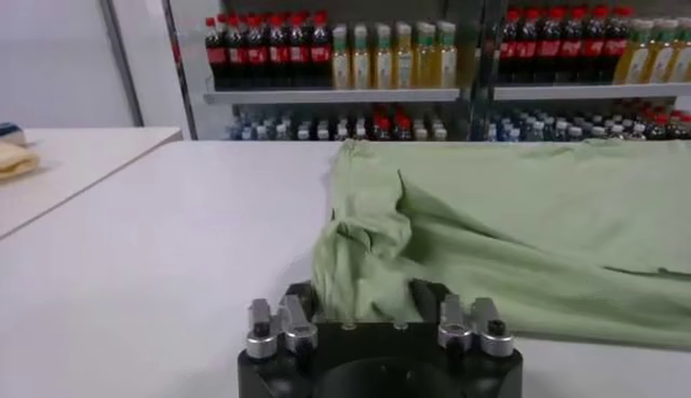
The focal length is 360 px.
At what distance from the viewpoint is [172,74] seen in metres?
1.870

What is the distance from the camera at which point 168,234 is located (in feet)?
0.977

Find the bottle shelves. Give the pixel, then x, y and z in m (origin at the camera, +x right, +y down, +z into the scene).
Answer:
(433, 60), at (0.290, -0.472, 1.189)

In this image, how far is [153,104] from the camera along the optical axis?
1.940 m

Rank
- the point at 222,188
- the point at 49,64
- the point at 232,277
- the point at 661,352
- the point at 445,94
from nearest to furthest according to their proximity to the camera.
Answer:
1. the point at 661,352
2. the point at 232,277
3. the point at 222,188
4. the point at 445,94
5. the point at 49,64

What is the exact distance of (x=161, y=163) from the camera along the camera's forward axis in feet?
1.444

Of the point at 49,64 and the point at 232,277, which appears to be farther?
the point at 49,64

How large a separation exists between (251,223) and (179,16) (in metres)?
1.091

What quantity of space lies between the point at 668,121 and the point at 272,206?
1.546 metres

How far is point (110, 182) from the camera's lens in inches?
15.48

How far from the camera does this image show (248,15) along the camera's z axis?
1270mm

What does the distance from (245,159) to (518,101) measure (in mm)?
1354

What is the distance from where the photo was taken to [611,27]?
3.723 feet

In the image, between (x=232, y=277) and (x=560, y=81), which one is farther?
(x=560, y=81)

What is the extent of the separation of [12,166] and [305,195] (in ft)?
1.173

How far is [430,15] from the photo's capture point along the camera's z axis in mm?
1406

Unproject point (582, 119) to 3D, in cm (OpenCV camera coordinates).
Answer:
(91.8, -31.5, 136.9)

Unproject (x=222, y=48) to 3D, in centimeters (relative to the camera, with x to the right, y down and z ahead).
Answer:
(-41.8, -51.0, 118.3)
